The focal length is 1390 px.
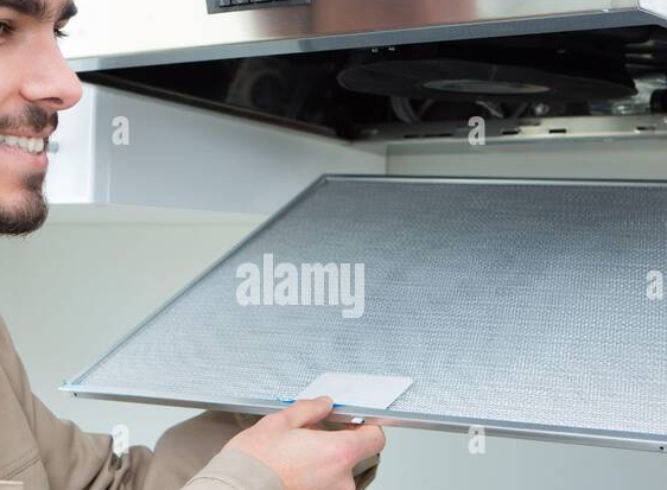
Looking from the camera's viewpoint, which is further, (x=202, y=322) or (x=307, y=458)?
(x=202, y=322)

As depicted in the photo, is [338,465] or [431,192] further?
[431,192]

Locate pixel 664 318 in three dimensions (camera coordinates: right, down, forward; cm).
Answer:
(23, 5, 97)

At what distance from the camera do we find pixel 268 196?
1.44 m

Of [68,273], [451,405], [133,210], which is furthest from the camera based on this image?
[68,273]

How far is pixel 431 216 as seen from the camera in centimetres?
120

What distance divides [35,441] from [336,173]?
1.33 feet

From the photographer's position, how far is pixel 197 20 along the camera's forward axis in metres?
1.10

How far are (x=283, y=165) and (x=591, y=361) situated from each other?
0.58 m

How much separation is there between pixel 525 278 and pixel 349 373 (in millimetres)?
161

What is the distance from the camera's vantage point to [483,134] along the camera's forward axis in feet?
4.57

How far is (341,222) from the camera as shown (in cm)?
123

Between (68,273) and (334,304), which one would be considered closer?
(334,304)

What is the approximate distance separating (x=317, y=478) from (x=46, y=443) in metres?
0.34

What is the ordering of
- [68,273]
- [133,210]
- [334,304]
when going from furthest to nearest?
[68,273], [133,210], [334,304]

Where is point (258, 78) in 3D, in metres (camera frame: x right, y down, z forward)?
(-0.07, -0.16, 1.33)

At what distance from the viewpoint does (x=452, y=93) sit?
1272mm

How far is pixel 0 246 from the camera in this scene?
1.85 m

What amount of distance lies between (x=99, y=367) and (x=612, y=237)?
0.43 metres

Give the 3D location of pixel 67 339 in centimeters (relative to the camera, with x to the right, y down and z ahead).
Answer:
(-35, 12, 178)

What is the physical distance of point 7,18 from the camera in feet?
3.32

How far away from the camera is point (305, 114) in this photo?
1420 millimetres

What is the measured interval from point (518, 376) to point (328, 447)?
0.14 m
